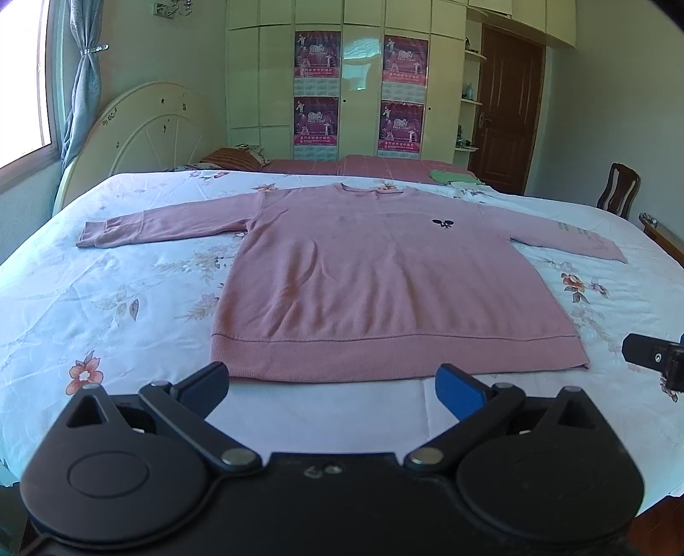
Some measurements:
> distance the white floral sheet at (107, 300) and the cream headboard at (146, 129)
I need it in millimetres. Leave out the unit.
1356
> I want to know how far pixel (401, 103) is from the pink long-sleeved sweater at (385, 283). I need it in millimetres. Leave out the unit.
2597
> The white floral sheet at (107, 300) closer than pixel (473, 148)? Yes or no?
yes
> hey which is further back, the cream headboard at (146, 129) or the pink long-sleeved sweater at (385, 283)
cream headboard
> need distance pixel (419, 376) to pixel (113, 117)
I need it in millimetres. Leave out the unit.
1460
